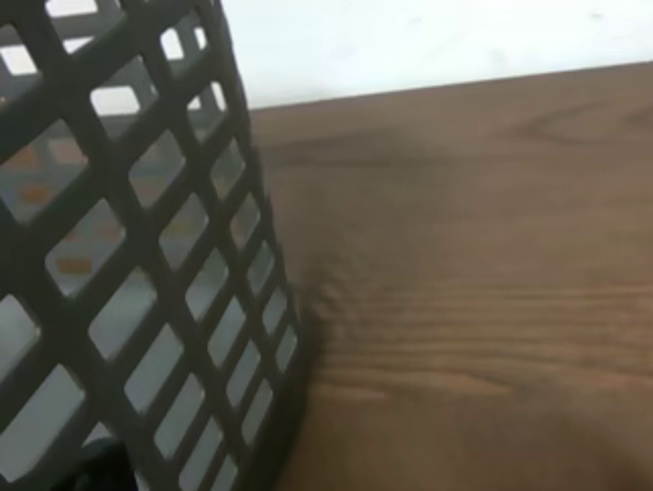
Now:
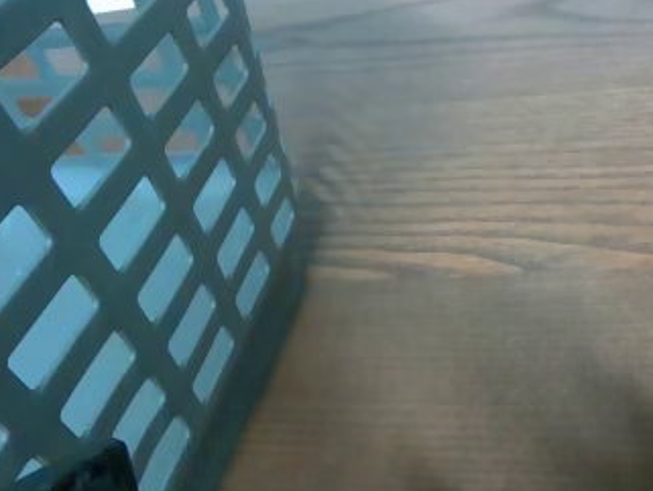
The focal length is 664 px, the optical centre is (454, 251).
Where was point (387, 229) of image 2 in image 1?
[384, 347]
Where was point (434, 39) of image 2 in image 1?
[429, 159]
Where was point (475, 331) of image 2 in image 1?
[469, 452]
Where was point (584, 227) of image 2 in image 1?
[573, 347]
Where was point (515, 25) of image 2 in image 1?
[505, 147]
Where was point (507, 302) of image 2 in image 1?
[500, 423]
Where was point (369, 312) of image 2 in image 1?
[367, 432]
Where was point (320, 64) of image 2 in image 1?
[321, 181]
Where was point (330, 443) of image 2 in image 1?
out of view
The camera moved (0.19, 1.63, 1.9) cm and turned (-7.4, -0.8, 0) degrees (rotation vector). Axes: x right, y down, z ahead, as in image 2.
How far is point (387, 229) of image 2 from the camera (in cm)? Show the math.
Same point in image 1: (384, 347)
Lens distortion: small
Without the rotation = (384, 347) rotated by (7.4, 0.8, 0) degrees = (394, 261)
Disparity in y = 261 − 229 = 32 px
Pixels from centre = 261 − 251 = 10 px
Depth = (focal length × move down − pixels from centre × move ahead) ÷ disparity = (664 × 1.63 − 10 × 1.9) ÷ 32 = (1082.32 − 19) ÷ 32 = 1063.32 ÷ 32 = 33.2 cm
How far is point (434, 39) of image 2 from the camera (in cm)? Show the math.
Same point in image 1: (429, 159)
Lens distortion: small
Without the rotation = (429, 159) rotated by (7.4, 0.8, 0) degrees = (438, 70)
Disparity in y = 70 − 39 = 31 px
Pixels from centre = 70 − 251 = -181 px
Depth = (focal length × move down − pixels from centre × move ahead) ÷ disparity = (664 × 1.63 − (-181) × 1.9) ÷ 31 = (1082.32 − (-343.9)) ÷ 31 = 1426.22 ÷ 31 = 46.0 cm
